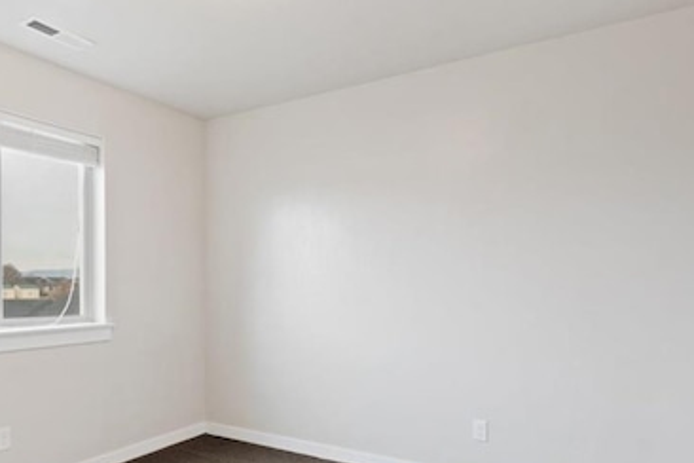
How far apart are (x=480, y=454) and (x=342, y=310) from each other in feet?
4.03

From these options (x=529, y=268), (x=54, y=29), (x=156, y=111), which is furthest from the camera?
(x=156, y=111)

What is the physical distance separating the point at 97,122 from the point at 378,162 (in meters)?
1.87

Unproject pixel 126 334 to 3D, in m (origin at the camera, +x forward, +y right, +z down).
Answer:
(3.46, -1.53, 0.71)

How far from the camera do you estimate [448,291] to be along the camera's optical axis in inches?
132

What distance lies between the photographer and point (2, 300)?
2798mm

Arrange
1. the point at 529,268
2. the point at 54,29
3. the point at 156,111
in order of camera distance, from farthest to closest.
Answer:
the point at 156,111
the point at 529,268
the point at 54,29

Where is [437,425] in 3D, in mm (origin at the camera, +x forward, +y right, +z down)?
(3318, 539, 1208)

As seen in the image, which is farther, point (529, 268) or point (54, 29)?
point (529, 268)

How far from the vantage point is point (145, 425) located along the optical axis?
3531 millimetres

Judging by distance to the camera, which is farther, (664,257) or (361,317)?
(361,317)

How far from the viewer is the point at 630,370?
2.91 metres

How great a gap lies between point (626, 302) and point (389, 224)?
1370 millimetres

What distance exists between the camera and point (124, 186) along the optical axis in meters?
3.54

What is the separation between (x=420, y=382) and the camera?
3.39 meters

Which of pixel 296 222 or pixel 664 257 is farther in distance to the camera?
pixel 296 222

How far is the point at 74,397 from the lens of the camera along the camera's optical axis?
304 cm

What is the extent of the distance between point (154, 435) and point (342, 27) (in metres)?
2.96

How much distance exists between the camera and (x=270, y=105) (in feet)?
13.4

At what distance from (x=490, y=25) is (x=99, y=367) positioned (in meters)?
3.04

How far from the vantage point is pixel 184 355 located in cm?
397

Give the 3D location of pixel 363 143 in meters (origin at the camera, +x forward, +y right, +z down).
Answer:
(3.73, 0.08, -0.58)

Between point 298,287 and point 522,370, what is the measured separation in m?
1.56
